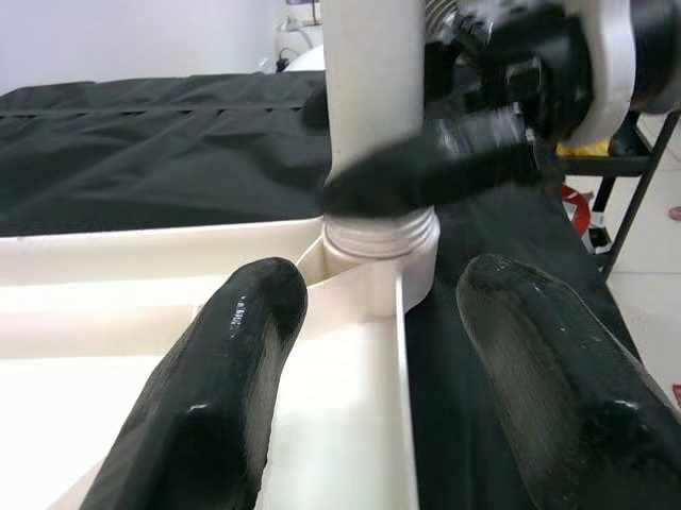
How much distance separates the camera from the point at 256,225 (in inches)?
8.61

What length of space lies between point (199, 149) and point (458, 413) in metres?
0.280

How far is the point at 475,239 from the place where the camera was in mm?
234

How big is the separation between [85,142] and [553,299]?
0.404 meters

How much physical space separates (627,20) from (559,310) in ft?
0.438

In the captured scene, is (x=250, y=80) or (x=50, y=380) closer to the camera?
(x=50, y=380)

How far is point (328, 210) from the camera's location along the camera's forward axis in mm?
183

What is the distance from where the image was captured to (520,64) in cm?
15.6

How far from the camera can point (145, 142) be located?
1.175 feet

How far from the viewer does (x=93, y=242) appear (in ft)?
0.734

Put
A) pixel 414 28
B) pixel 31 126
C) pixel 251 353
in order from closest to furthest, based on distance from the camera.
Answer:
pixel 251 353, pixel 414 28, pixel 31 126

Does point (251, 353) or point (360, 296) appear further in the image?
point (360, 296)

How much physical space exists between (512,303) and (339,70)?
0.115 m

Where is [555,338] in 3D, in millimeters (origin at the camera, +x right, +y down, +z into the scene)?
(32, 13, 64)

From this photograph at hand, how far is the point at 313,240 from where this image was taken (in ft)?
0.718

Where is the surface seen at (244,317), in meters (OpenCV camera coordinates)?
(-0.016, 0.010, 0.070)

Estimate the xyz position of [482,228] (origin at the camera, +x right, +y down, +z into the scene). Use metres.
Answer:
(0.076, -0.014, 0.240)

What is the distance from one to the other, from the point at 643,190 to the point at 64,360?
1000mm

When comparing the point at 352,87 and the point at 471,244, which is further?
the point at 471,244

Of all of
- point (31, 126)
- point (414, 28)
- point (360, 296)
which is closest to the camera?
point (414, 28)

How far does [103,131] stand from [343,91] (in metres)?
0.314

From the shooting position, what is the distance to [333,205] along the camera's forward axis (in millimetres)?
177

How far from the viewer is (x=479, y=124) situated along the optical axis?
15.0 centimetres
